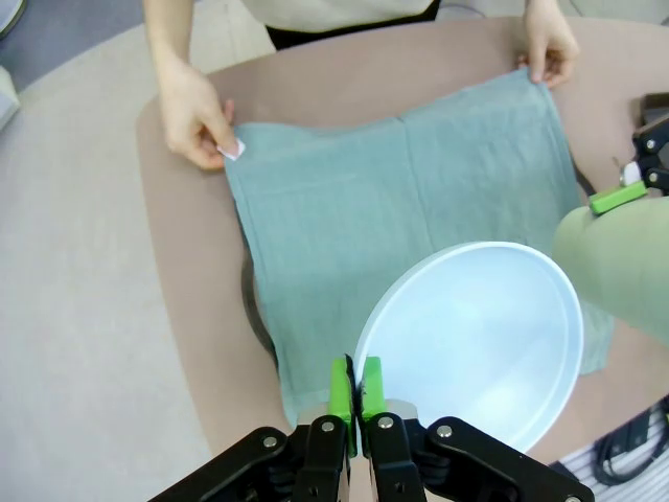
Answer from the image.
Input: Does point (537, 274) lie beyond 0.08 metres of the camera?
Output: Yes.
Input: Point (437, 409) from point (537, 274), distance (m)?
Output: 0.078 metres.
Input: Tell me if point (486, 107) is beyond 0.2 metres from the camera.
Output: Yes.
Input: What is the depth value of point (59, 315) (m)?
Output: 1.120 metres.
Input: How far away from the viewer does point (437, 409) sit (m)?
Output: 0.165 metres.
